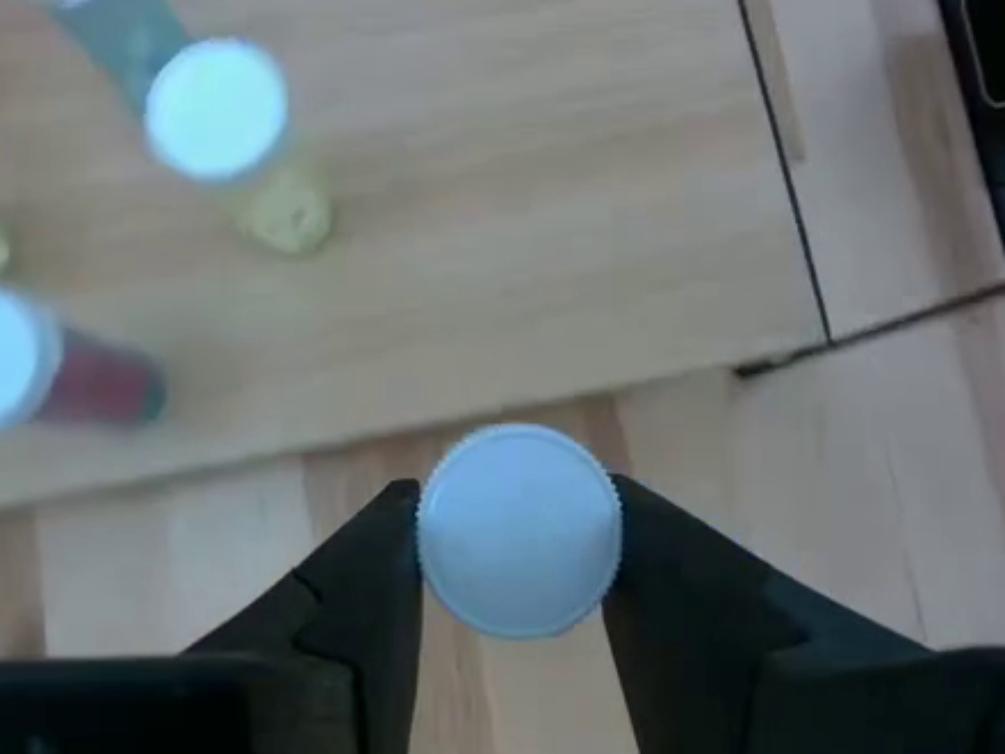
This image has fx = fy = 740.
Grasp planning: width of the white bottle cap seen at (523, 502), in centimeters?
2.5 cm
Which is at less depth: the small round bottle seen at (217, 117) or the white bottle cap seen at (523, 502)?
The white bottle cap
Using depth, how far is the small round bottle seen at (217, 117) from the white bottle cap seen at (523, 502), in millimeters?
91 mm
